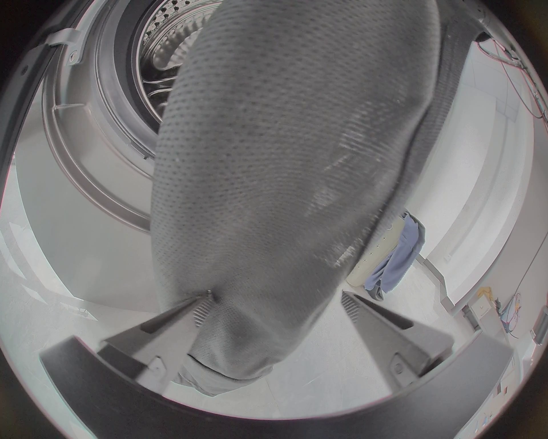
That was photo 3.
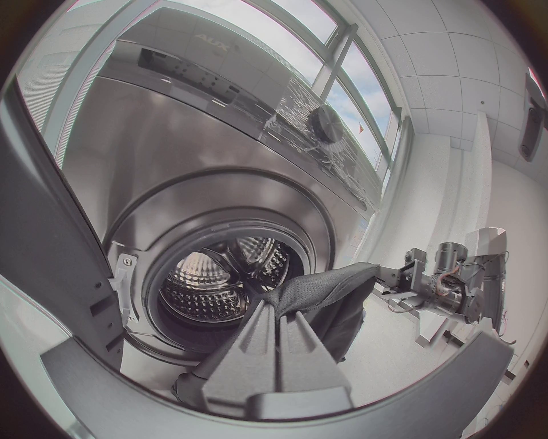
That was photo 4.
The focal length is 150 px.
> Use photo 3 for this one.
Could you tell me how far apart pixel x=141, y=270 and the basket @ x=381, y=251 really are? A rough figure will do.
66 cm
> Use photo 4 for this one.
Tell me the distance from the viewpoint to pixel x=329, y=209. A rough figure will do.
26 cm
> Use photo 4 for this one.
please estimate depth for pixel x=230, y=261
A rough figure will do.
53 cm
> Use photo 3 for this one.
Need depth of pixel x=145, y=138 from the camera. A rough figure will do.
9 cm
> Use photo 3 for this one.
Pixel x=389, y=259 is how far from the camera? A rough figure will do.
42 cm
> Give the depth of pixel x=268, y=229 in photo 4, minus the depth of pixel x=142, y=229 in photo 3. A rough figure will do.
9 cm
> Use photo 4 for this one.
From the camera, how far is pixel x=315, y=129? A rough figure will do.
18 cm
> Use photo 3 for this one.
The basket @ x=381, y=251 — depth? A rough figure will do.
47 cm
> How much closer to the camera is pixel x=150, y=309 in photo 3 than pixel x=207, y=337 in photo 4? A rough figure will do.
6 cm
